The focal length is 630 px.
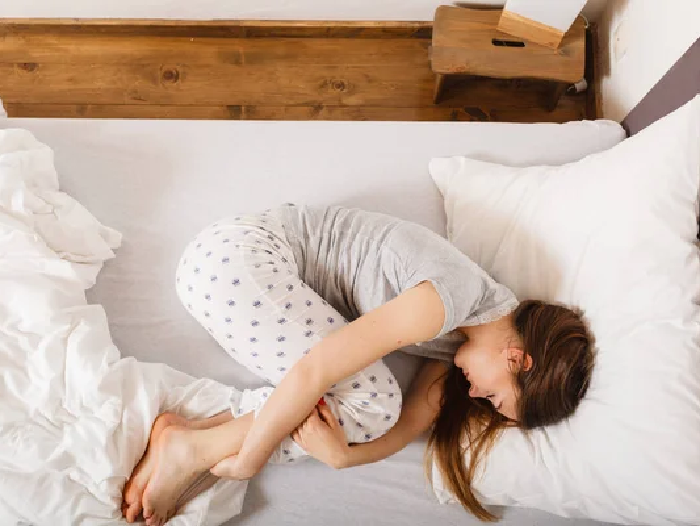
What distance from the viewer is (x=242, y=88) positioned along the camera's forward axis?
1.87 metres

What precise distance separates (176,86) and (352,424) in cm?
118

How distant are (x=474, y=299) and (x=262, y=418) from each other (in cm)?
44

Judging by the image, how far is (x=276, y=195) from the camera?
56.4 inches

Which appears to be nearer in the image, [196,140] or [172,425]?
[172,425]

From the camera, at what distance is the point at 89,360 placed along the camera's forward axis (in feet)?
3.82

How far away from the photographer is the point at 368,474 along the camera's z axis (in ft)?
4.05

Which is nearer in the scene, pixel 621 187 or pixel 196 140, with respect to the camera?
pixel 621 187

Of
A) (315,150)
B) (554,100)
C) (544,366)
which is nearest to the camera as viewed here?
(544,366)

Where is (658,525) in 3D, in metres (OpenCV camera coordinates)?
(0.55, 0.46, 1.12)

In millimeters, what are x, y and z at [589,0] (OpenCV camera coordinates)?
(668, -732, 1767)

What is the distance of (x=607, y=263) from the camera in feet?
3.88

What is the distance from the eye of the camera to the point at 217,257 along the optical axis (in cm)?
119

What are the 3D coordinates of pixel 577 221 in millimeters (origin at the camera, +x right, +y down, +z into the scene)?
(447, -81, 1245)

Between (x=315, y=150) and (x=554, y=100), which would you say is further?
(x=554, y=100)

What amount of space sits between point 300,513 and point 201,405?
11.0 inches

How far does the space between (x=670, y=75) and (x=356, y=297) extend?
0.79 m

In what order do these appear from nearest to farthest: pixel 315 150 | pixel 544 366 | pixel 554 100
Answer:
pixel 544 366 → pixel 315 150 → pixel 554 100

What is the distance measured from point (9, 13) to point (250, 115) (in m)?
0.75

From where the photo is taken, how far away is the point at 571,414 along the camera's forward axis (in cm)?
118

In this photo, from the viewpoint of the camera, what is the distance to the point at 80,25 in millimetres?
1853

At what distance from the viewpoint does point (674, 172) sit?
117 cm

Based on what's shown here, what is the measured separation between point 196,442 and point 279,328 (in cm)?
27
